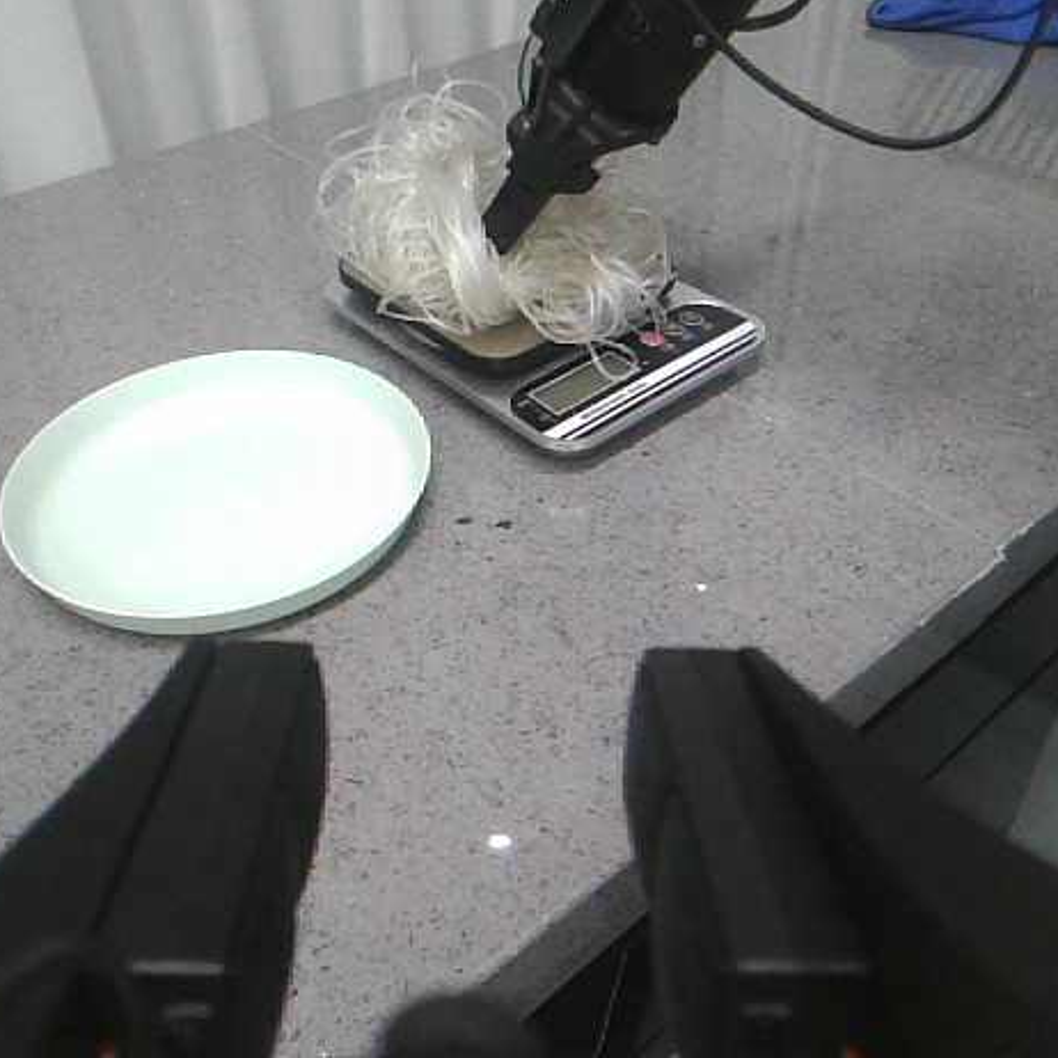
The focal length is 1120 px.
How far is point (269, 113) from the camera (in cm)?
88.0
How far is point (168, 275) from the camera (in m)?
0.674
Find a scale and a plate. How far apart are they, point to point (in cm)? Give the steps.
Scale: at (569, 404), depth ≈ 51.3 cm
Plate: at (202, 498), depth ≈ 49.7 cm
Offset across the image ≈ 16.9 cm
Depth offset = 51.3 − 49.7 = 1.6 cm
Total distance = √(offset across the image² + depth offset²) = √(16.9² + 1.6²) = 17.0 cm
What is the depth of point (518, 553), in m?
0.467
